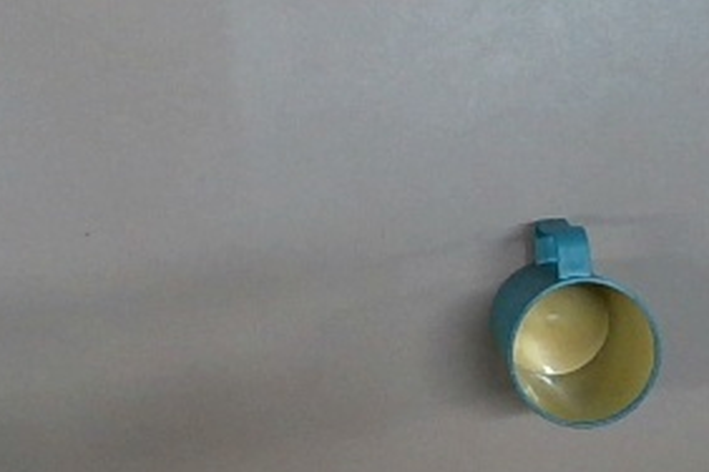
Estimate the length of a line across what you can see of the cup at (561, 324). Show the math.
Real size ≈ 10.6 cm
Endpoints: (518, 269), (630, 411)
Size in pixels = √((630 - 518)² + (411 - 269)²) = 181 px
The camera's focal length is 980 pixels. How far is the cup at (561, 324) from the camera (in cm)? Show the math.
Depth = focal length · real size / size in pixels = 980 · 10.6 / 181 = 57.4 cm
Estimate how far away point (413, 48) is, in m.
0.60
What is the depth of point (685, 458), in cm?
61.8
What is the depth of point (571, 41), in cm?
59.3
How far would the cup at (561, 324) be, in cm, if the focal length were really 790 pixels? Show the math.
Depth = focal length · real size / size in pixels = 790 · 10.6 / 181 = 46.3 cm
